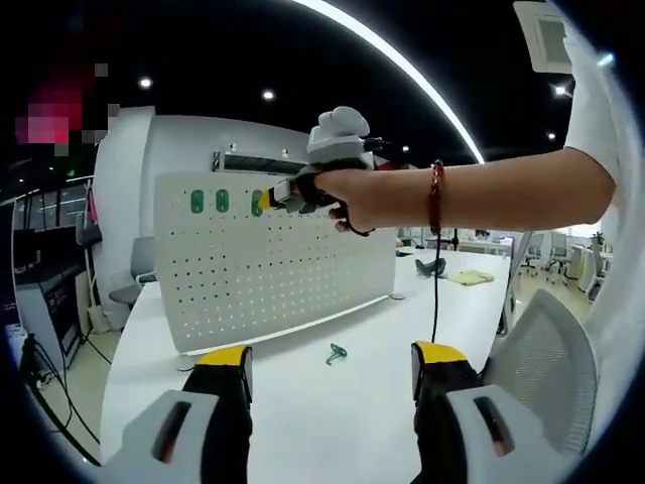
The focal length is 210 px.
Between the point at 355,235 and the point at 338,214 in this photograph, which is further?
the point at 355,235

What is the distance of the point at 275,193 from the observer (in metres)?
0.27

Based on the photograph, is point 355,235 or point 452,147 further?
point 452,147

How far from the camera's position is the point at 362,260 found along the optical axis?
63.6 centimetres

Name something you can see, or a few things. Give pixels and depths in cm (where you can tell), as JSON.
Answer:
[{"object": "white pegboard mounting plate", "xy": [271, 256], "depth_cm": 45.1}, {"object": "yellow cloth", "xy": [470, 275], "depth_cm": 90.6}, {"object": "white table", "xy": [333, 402], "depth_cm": 26.3}, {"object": "loose green hook", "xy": [336, 352], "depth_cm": 40.0}, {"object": "grey mesh chair", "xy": [549, 352]}]

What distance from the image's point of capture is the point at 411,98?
253.1 centimetres

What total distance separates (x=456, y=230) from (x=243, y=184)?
7.425 feet

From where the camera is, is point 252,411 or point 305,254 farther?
point 305,254

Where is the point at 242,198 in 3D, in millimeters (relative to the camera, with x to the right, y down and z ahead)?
(-172, -99, 397)

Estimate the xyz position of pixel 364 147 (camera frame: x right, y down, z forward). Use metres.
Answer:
(0.044, -0.119, 0.233)

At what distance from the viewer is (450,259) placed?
4.640 ft

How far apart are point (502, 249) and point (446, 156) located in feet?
11.18

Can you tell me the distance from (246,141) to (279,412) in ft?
10.38

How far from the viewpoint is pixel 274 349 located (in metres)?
0.41

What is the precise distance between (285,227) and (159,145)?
9.057 feet

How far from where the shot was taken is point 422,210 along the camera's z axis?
169mm

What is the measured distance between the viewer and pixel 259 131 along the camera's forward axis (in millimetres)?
2743

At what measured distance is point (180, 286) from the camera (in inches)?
13.04
